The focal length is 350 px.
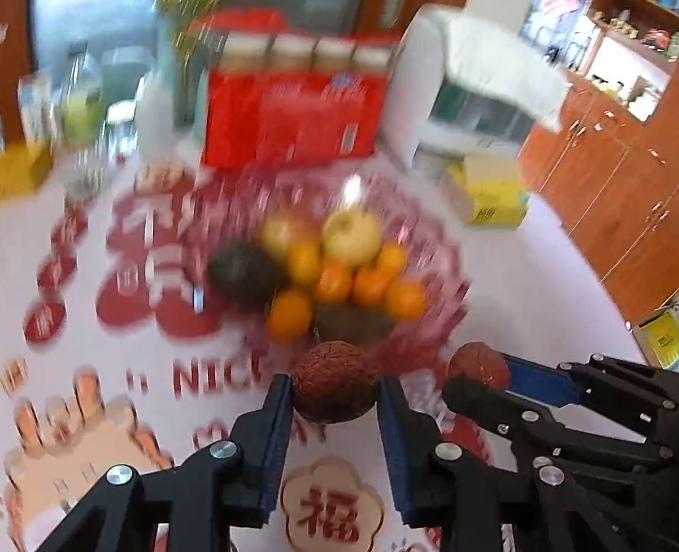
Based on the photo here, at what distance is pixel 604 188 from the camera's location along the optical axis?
4.769 ft

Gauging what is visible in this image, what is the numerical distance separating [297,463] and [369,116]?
0.486 m

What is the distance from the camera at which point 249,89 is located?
382mm

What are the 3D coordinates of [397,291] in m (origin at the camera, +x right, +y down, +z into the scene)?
(0.052, 0.014, 0.307)

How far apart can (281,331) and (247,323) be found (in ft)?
0.093

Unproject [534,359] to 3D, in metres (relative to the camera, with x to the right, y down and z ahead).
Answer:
(0.244, 0.099, 0.375)

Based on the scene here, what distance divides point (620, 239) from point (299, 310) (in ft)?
6.285

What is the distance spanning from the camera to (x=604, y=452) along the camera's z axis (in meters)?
0.082

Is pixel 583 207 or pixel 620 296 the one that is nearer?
pixel 620 296

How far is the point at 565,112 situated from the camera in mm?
1595

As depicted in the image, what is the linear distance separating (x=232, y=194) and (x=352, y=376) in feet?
0.952

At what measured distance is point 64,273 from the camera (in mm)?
299

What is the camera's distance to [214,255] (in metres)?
0.253

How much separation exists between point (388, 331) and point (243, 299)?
12.5 centimetres

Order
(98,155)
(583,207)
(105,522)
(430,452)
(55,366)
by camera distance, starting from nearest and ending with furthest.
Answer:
(105,522)
(430,452)
(55,366)
(98,155)
(583,207)

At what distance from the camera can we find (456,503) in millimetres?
58

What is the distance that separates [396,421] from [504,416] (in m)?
0.066

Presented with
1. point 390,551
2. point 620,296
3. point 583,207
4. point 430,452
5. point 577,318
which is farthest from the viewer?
point 583,207

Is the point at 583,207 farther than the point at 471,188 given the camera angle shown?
Yes

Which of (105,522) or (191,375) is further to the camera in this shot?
(191,375)

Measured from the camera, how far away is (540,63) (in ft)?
1.441

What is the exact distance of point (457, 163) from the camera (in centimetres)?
53.6

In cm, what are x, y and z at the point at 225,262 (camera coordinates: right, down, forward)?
(-8.5, -1.1, 25.1)
